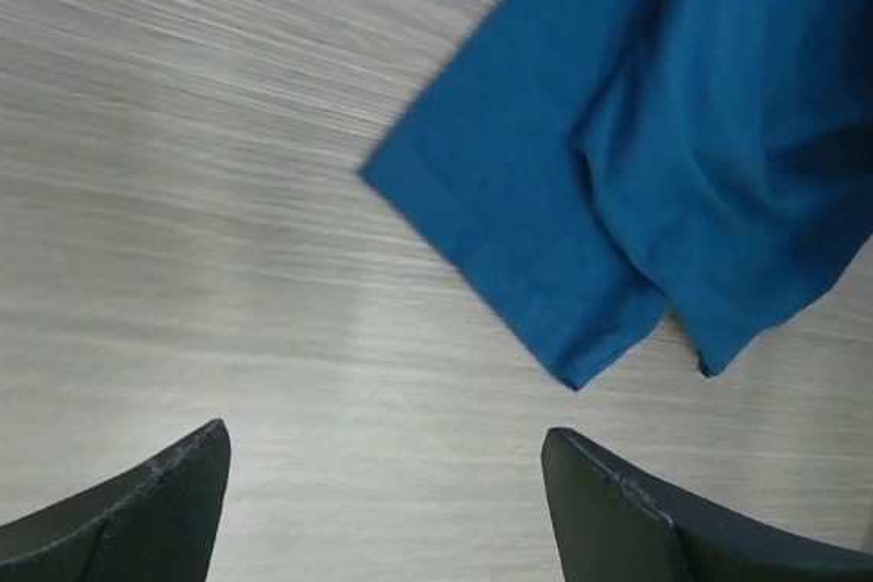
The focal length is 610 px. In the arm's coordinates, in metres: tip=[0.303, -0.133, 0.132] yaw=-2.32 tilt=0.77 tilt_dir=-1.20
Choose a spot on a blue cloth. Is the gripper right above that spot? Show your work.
Blue cloth: pixel (623, 154)
Spot straight below the gripper: (283, 355)
Error right in the picture: about 0.156 m
Error up in the picture: about 0.086 m
Picture right, in the arm's axes = (cos(yaw), sin(yaw)) = (cos(-2.32), sin(-2.32)) = (-0.681, -0.732)
Picture up, in the arm's axes = (-sin(yaw), cos(yaw)) = (0.732, -0.681)
Move = error right * picture right + error up * picture up = 0.156 * (-0.681, -0.732) + 0.086 * (0.732, -0.681) = (-0.043, -0.173) m
New position = tip + move = (0.303, -0.133) + (-0.043, -0.173) = (0.260, -0.306) m
Length of the move = sqrt((-0.043)^2 + (-0.173)^2) = 0.178 m
Lined up (within 0.02 m)? 0.178 >= 0.02, so no
